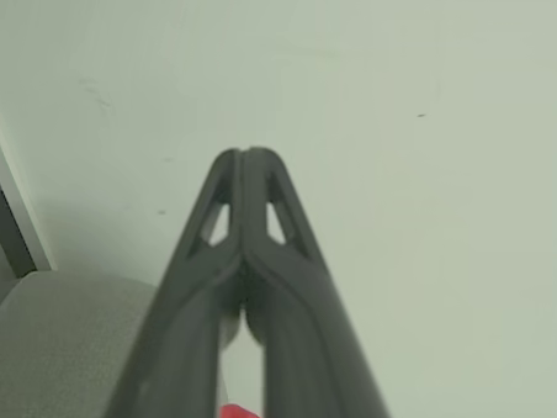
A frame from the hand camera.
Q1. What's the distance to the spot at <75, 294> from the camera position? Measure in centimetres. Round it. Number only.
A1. 88

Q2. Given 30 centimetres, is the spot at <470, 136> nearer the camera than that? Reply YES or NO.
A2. NO

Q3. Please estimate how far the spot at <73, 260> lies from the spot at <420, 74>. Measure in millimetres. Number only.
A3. 537

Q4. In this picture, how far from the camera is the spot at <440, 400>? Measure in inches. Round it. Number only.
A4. 37

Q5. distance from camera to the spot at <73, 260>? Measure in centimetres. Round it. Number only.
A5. 85

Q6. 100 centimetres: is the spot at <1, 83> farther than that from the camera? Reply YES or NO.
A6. NO

